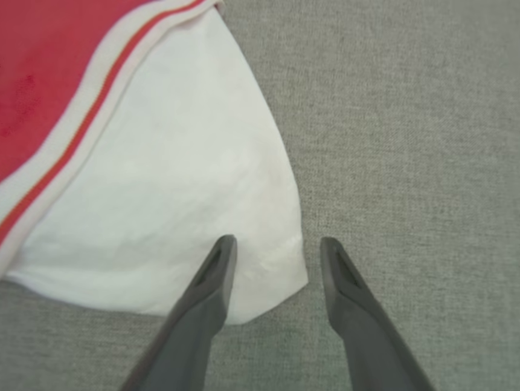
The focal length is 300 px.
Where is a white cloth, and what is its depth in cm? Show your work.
Location: (182, 182)
Endpoints: (100, 137), (305, 272)
Size in the image = sqrt((305 - 100)^2 + (272 - 137)^2) = 245 px
Physical size ≈ 10.3 cm
Distance from the camera = focal length * physical size / size in the image = 300 * 10.3 / 245 = 12.6 cm
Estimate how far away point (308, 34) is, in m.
0.140
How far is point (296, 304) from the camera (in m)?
0.116
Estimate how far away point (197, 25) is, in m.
0.137
